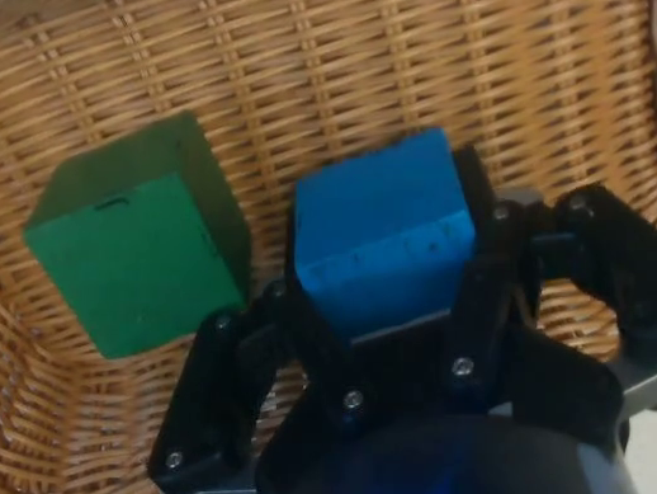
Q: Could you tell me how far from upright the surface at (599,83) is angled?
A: 88 degrees.
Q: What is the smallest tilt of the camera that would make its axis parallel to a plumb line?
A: 29 degrees.
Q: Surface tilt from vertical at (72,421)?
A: 29 degrees.
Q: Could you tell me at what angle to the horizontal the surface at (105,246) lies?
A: 1 degree.
